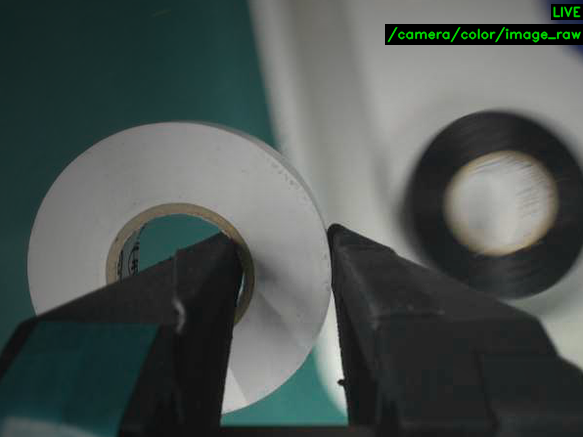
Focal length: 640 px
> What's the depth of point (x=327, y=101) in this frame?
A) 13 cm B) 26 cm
B) 26 cm
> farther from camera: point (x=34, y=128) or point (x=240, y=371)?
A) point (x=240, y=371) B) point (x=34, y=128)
B) point (x=34, y=128)
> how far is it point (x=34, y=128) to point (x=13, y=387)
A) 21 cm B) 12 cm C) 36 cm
A) 21 cm
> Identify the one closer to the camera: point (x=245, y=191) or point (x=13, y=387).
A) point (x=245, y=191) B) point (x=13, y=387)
B) point (x=13, y=387)
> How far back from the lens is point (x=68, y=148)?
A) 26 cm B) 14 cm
A) 26 cm
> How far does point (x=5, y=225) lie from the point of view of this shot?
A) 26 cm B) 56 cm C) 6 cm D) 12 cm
A) 26 cm
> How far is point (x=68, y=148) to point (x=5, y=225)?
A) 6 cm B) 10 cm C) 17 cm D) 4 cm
D) 4 cm
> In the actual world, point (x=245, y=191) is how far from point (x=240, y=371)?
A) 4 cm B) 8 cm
A) 4 cm
